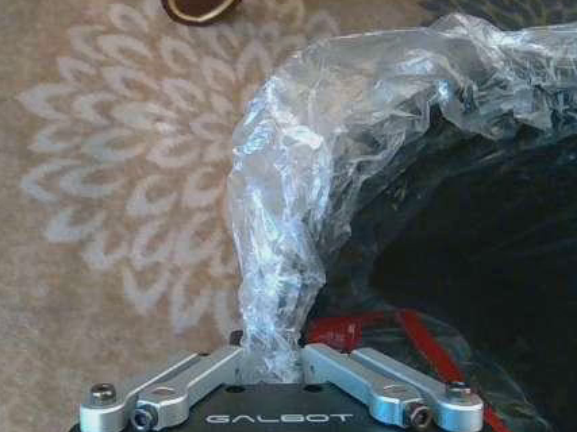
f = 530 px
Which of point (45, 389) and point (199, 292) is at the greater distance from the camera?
Point (199, 292).
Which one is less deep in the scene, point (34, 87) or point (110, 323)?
Point (110, 323).
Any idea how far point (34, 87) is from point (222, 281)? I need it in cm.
27.3 centimeters.
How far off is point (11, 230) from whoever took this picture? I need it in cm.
44.3 centimeters.
